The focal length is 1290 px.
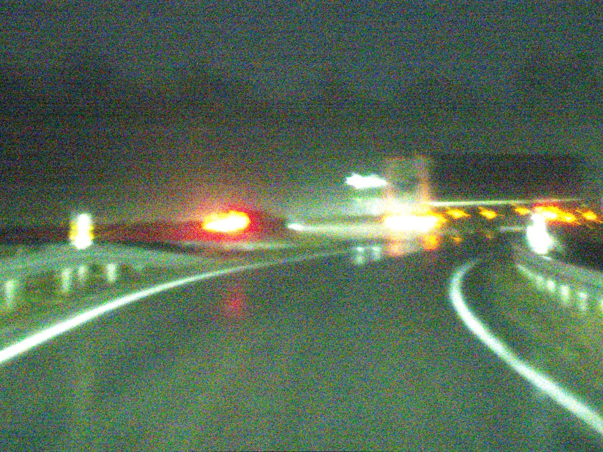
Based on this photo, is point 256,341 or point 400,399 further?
point 256,341

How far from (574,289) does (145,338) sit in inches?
247

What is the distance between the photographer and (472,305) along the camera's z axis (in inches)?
750

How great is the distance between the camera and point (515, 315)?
1761cm

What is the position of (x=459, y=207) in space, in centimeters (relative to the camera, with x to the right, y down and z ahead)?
(775, -91, 6353)

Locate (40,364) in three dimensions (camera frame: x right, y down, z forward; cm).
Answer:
(-240, 126, 1184)

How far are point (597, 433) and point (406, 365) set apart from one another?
3.41 meters

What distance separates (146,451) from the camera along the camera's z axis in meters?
7.91

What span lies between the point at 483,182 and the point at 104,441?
5801cm

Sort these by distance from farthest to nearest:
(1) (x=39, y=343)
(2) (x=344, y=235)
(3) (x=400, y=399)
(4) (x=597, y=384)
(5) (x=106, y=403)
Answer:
1. (2) (x=344, y=235)
2. (1) (x=39, y=343)
3. (4) (x=597, y=384)
4. (3) (x=400, y=399)
5. (5) (x=106, y=403)

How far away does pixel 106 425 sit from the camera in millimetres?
8700

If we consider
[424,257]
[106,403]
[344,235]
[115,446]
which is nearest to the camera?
[115,446]

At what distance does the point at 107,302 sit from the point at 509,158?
5036 centimetres

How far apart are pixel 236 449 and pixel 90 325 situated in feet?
26.2

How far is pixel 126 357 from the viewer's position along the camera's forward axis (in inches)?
495

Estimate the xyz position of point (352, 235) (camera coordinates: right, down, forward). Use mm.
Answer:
(1794, 336, 45330)

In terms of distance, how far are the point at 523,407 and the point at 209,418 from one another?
7.89 feet

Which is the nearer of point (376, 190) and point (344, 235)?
point (344, 235)

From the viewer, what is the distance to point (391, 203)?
2484 inches

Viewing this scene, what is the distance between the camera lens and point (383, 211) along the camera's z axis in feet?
207

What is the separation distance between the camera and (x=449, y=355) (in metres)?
13.0

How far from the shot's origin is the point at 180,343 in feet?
45.6

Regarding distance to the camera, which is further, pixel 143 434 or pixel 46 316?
pixel 46 316
